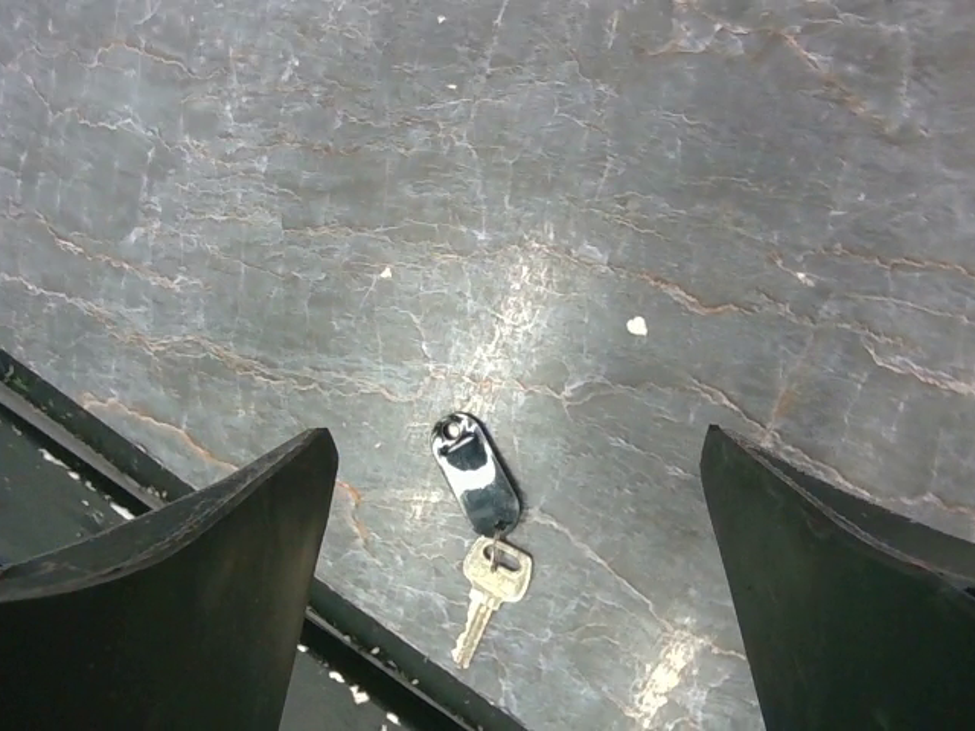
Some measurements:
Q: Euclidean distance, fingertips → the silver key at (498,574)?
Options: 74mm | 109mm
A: 109mm
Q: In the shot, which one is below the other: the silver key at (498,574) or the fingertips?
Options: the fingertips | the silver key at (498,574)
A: the silver key at (498,574)
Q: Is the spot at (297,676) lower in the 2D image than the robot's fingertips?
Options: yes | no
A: yes
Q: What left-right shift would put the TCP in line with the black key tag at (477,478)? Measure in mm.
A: left 15mm
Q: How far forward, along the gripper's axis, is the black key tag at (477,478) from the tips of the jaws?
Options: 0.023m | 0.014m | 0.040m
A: 0.040m
